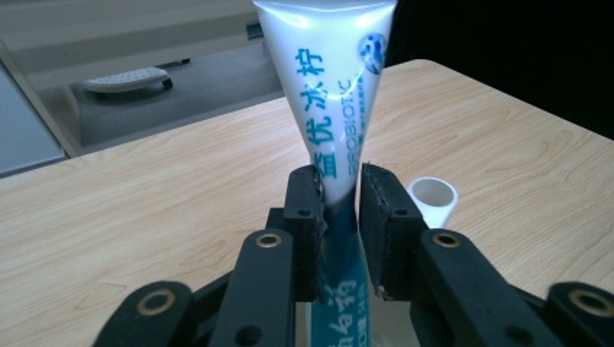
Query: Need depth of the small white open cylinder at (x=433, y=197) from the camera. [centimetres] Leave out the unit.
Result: 15.3
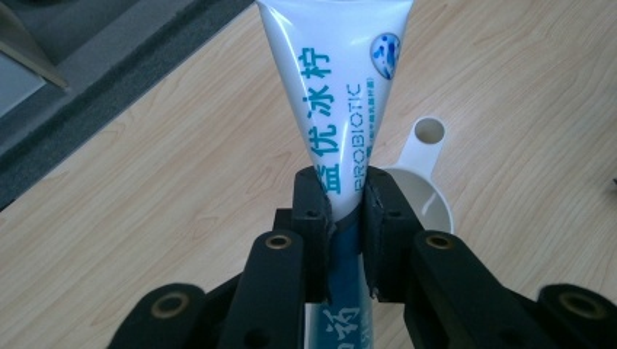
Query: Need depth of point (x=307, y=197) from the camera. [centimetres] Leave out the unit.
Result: 8.6
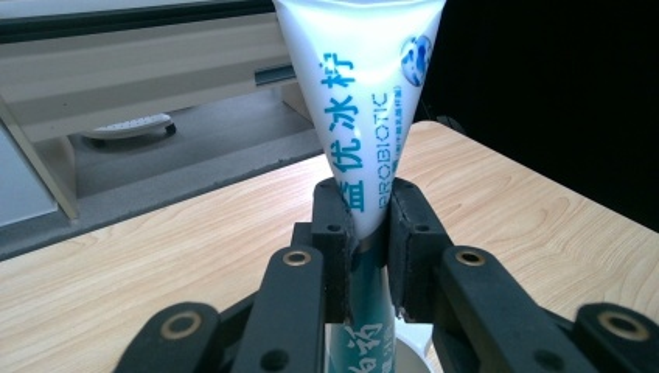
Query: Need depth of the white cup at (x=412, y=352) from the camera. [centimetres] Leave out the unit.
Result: 15.8
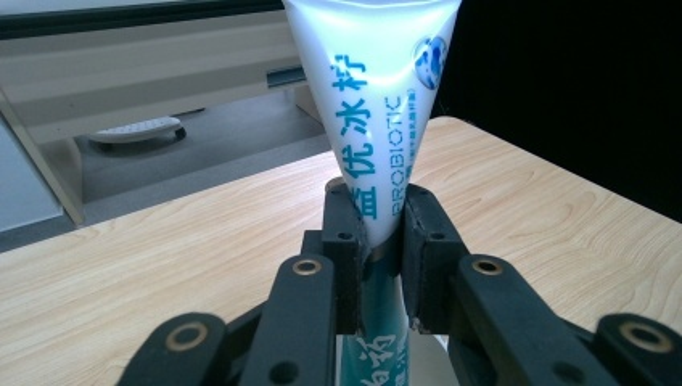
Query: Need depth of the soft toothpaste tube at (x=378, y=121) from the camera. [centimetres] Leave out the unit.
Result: 8.0
